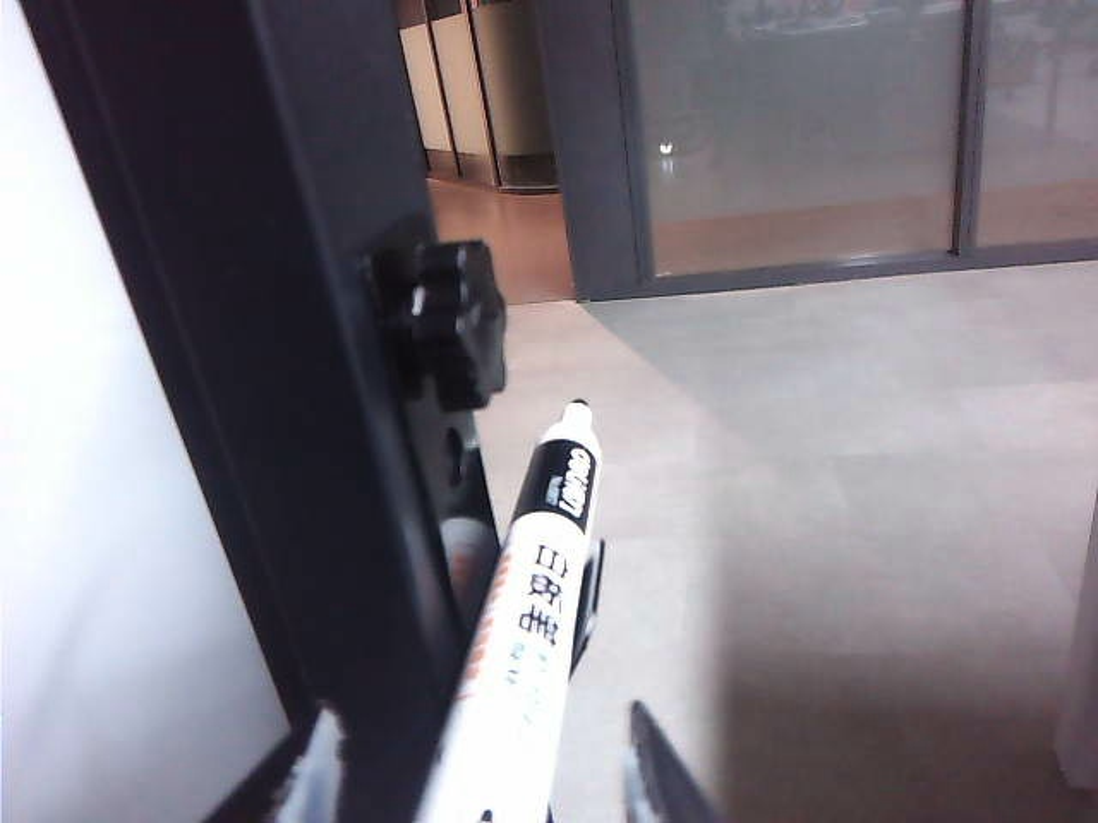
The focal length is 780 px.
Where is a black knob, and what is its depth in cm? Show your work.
Position in the image: (455, 309)
Opposite edges: (456, 242), (456, 408)
Size in the image = 408 - 242 = 166 px
Real size ≈ 2.3 cm
Depth = focal length · real size / size in the image = 780 · 2.3 / 166 = 10.8 cm
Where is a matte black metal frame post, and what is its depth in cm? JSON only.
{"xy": [242, 129], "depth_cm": 8.6}
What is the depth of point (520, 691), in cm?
10.8
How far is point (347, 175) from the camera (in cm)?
9.6
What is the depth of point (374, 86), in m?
0.105
